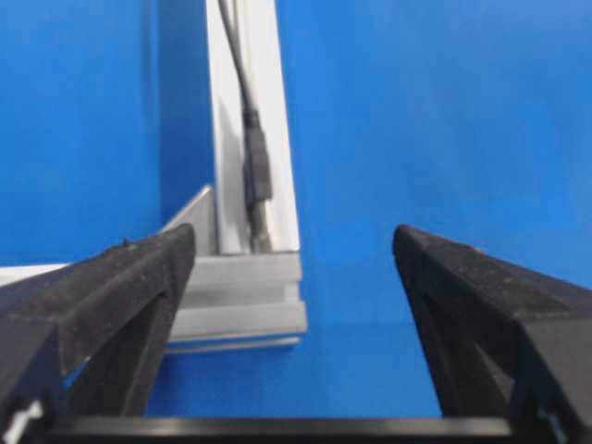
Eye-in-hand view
Prompt: is point [590, 268] nearer to camera compared to point [229, 412]
Answer yes or no.
Response: no

Prompt: What's the range from the camera to point [156, 405]? Round it.
Response: approximately 9 in

Prompt: Estimate depth: point [155, 13]. Round it.
Response: approximately 11 in

Prompt: Range to point [46, 357]? Round it.
Response: approximately 3 in

Prompt: Point [576, 298] is how far from the camera? Round it.
Response: approximately 4 in

Prompt: What depth would a depth sensor at the camera report for point [364, 226]? Round it.
Response: approximately 10 in

Prompt: Taking depth into account, what's the distance between point [229, 412] and point [590, 268]? Round it.
Response: approximately 7 in

Prompt: Give the 3D distance separating point [364, 226] and point [156, 405]. Round it.
Response: approximately 4 in

